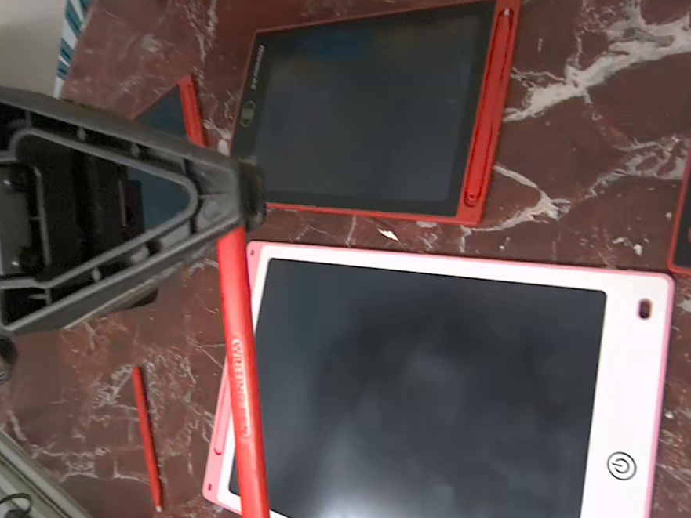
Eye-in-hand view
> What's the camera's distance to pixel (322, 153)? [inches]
about 15.9 inches
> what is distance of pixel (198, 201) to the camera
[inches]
about 5.4 inches
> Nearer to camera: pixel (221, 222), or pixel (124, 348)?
pixel (221, 222)
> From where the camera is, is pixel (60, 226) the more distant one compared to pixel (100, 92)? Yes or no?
no
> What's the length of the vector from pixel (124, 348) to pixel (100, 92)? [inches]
about 10.6 inches
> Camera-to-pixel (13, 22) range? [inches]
about 6.6 inches
